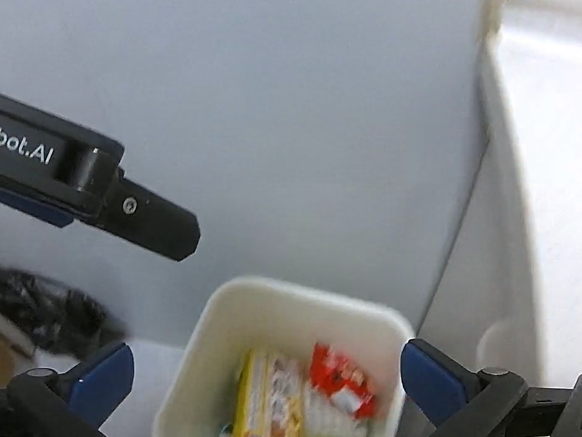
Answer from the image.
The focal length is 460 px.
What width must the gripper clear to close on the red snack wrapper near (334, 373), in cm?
Looks like 4.7 centimeters.
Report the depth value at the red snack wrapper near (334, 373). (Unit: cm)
Around 48.4 centimeters.
